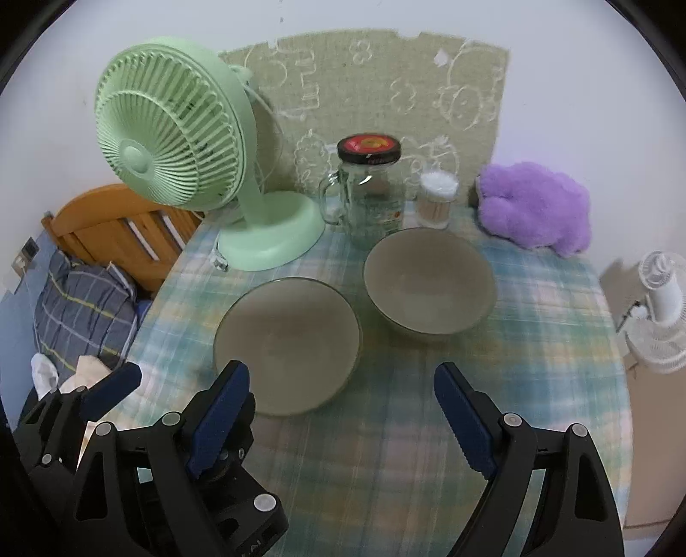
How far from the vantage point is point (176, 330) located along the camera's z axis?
0.300m

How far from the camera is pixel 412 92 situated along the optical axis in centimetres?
27.4

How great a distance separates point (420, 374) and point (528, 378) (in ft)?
0.417

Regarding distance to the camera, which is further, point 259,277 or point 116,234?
point 116,234

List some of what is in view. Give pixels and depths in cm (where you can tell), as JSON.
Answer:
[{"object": "glass jar", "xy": [369, 193]}, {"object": "green fan", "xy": [180, 146], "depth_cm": 15.9}, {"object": "deeper bowl", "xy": [429, 281], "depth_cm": 27.0}, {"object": "wide bowl", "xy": [286, 345]}]

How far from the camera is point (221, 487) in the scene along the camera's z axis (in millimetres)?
63

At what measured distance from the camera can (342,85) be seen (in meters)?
0.282

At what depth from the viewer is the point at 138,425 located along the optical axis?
0.221 meters

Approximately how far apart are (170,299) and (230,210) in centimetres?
20.6

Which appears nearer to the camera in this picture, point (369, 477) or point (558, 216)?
point (369, 477)

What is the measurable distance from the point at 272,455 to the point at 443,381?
18.9 centimetres

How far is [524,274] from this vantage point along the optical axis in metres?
0.303

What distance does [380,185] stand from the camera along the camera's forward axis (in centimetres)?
27.1

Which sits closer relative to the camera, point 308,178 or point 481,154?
point 481,154

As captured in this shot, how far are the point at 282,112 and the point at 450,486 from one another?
0.506m

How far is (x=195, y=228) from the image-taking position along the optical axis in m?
0.496

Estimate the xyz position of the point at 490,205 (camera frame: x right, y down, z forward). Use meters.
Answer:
(0.215, -0.126, 0.320)

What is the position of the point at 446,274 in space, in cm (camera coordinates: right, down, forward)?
(11.2, -2.0, 26.4)
